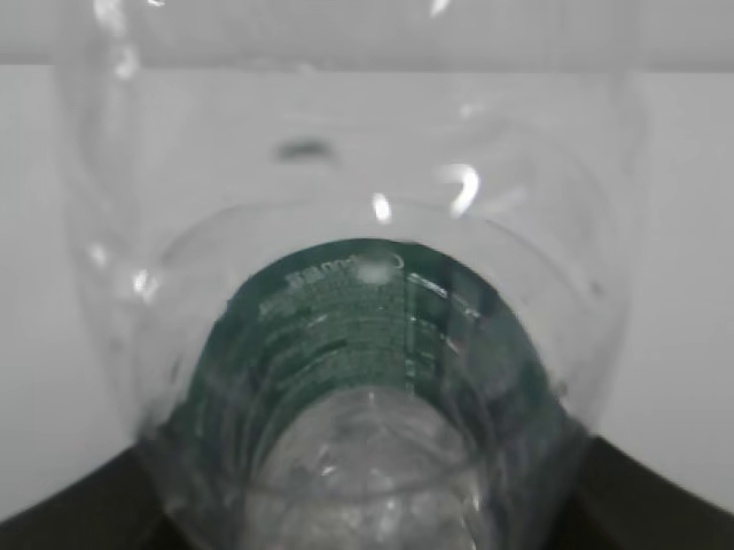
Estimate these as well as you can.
Query: So how far is the spot at (x=15, y=469) from the spot at (x=39, y=150)?
[a] 207 millimeters [b] 99 millimeters
Result: [a] 207 millimeters
Query: Which would the camera see as farther away: the spot at (x=15, y=469) or the spot at (x=94, y=476)?
[a] the spot at (x=94, y=476) [b] the spot at (x=15, y=469)
Result: [b] the spot at (x=15, y=469)
Query: How far away does the spot at (x=642, y=270) sit from the point where this was shot?
[a] 146 millimeters [b] 207 millimeters [c] 295 millimeters
Result: [b] 207 millimeters
Query: Tell me the distance between the spot at (x=685, y=529) and the spot at (x=642, y=270).
[a] 269 millimeters [b] 162 millimeters
Result: [b] 162 millimeters
